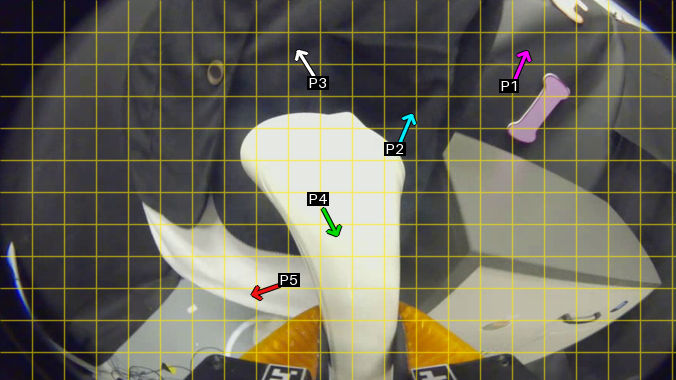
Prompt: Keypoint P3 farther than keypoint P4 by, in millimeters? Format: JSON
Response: {"value_mm": 36}

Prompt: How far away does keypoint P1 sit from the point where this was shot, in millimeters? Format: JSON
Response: {"value_mm": 384}

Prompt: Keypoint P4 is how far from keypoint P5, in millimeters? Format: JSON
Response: {"value_mm": 265}

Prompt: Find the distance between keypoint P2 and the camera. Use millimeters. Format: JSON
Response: {"value_mm": 170}

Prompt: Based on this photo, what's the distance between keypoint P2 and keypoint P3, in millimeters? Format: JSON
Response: {"value_mm": 102}

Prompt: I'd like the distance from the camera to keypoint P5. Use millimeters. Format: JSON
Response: {"value_mm": 303}

